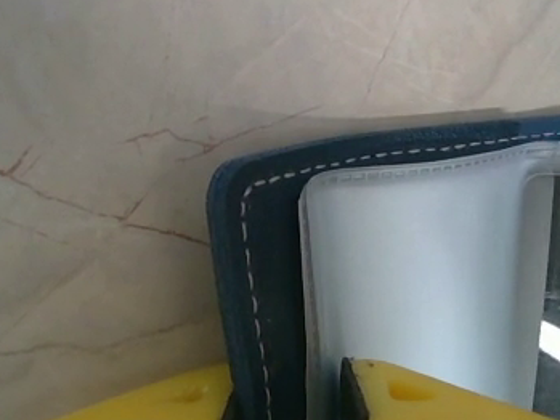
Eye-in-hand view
Relative to the camera, pixel (417, 388) sits at a depth of 8.0 centimeters.
The depth of pixel (16, 387) is 8.1 centimeters.
Measured point to point, pixel (45, 388) and pixel (417, 388) are 4.7 centimeters apart.
Measured point to point, pixel (175, 363) and pixel (239, 379) are 1.3 centimeters apart.
